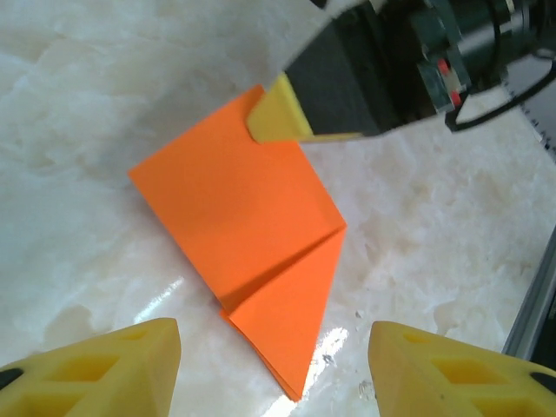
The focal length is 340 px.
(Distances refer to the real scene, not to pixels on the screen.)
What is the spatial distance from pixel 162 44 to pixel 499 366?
0.298 m

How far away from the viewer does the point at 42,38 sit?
23.5cm

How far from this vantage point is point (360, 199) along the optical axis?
31.8 cm

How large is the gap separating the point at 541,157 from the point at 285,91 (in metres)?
0.507

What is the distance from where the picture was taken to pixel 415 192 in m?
0.354

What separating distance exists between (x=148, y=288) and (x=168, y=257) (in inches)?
0.93

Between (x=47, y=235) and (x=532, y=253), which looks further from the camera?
(x=532, y=253)

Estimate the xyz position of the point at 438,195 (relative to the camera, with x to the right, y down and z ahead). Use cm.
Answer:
(17.9, -1.7, 36.7)

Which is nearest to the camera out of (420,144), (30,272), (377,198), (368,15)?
(368,15)

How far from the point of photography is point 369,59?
0.497ft

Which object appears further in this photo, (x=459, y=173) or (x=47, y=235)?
(x=459, y=173)

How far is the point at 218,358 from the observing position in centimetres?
22.7

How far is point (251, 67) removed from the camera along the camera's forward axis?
308 millimetres

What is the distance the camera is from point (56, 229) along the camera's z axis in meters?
0.207

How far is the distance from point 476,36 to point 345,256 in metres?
0.186

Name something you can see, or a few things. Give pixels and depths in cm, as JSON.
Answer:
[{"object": "marbled tabletop", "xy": [87, 104], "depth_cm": 23.6}, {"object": "paper plane", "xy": [243, 234], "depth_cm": 20.2}]

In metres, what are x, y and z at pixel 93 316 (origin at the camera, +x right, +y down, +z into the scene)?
(-0.107, 0.063, 0.203)

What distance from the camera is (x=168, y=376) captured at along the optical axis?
3.37 inches
